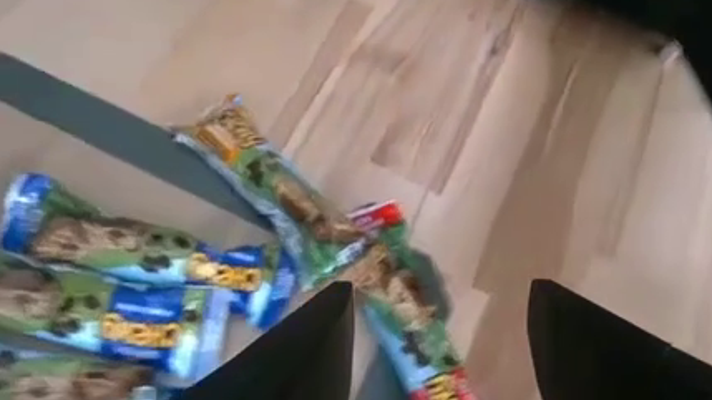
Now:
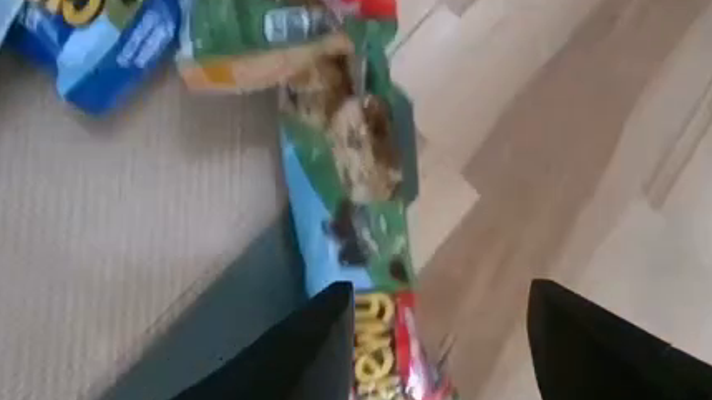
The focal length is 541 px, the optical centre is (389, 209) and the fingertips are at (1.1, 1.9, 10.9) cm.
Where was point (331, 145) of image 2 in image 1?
[392, 304]
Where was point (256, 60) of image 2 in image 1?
[341, 275]
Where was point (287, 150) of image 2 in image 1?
[370, 312]
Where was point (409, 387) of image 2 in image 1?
out of view
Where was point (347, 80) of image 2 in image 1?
[389, 267]
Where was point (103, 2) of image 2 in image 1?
[262, 275]
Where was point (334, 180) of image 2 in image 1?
[399, 322]
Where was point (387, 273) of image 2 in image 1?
[443, 363]
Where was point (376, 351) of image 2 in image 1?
out of view
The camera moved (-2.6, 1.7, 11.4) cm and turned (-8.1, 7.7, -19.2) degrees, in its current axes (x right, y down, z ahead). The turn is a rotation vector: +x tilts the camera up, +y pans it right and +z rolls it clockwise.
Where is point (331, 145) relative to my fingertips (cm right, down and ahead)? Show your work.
Match in image 1: (392, 304)
Lens distortion: small
With the camera's turn undone = (392, 304) rotated by (8.1, -7.7, 19.2) degrees = (302, 212)
Shift in y = 212 - 145 = 67 px
Pixels from centre = 212 - 209 = 3 px
Depth = (focal length * move down - pixels from centre * move ahead) / shift = (541 * 1.7 - 3 * 11.4) / 67 = (919.7 - 34.2) / 67 = 885.5 / 67 = 13.2 cm
Right of the camera = (x - centre x) * depth / focal length = (331 - 389) * 13.2 / 541 = -1.4 cm
Down from the camera = (y - centre y) * depth / focal length = (145 - 209) * 13.2 / 541 = -1.6 cm
From the fingertips = (right, down, depth) - fingertips = (-1.4, -1.6, 13.2) - (1.1, 1.9, 10.9) = (-2.5, -3.5, 2.3) cm
Between the fingers? no
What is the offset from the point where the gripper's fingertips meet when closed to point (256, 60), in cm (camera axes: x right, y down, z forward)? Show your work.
Match in image 1: (341, 275)
Lens distortion: small
With the camera's turn undone = (341, 275) rotated by (8.1, -7.7, 19.2) degrees = (261, 168)
Shift in y = 168 - 60 = 108 px
Pixels from centre = 168 - 209 = -41 px
Depth = (focal length * move down - pixels from centre * move ahead) / shift = (541 * 1.7 - (-41) * 11.4) / 108 = (919.7 - (-467.4)) / 108 = 1387.1 / 108 = 12.8 cm
Right of the camera = (x - centre x) * depth / focal length = (256 - 389) * 12.8 / 541 = -3.1 cm
Down from the camera = (y - centre y) * depth / focal length = (60 - 209) * 12.8 / 541 = -3.5 cm
From the fingertips = (right, down, depth) - fingertips = (-3.1, -3.5, 12.8) - (1.1, 1.9, 10.9) = (-4.2, -5.4, 1.9) cm
Between the fingers? no
